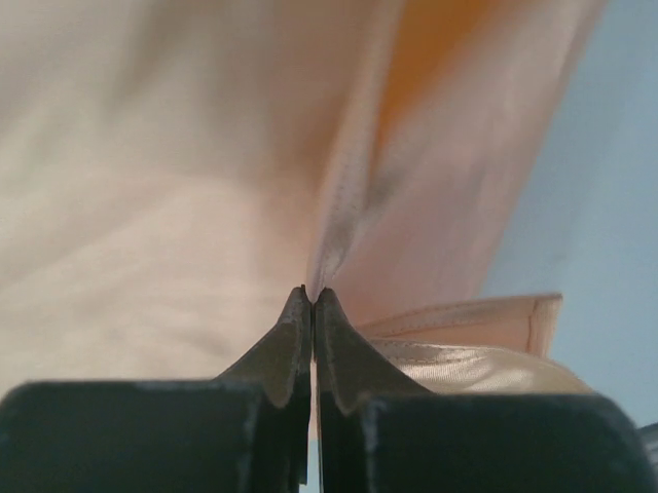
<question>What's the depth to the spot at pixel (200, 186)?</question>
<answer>16.3 cm.</answer>
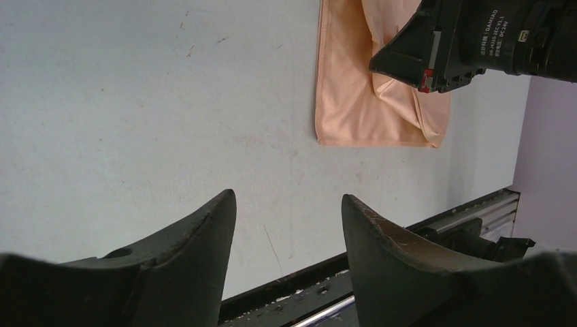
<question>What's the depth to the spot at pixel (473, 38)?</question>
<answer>21.2 cm.</answer>
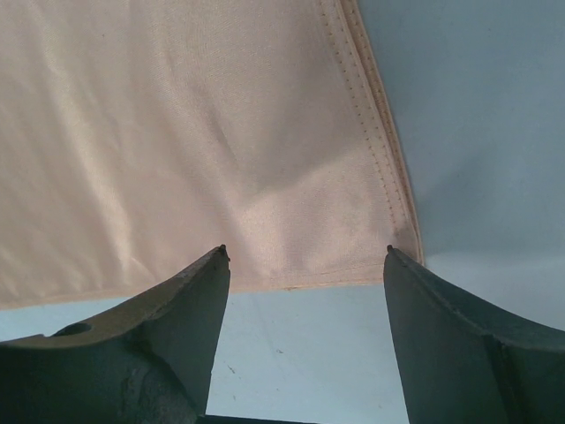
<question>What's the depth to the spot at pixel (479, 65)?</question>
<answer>10.3 cm.</answer>
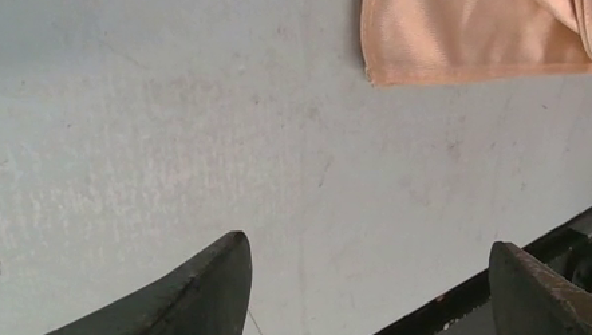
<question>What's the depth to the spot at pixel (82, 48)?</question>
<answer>19.1 cm.</answer>
